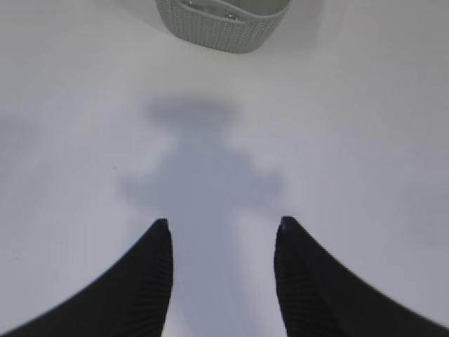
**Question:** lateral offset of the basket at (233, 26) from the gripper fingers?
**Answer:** I'd say 0.6 inches right.

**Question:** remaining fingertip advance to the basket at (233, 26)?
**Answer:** The basket at (233, 26): 11.0 inches.

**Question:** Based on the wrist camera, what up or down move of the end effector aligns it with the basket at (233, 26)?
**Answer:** Shift 1.9 inches up to line up.

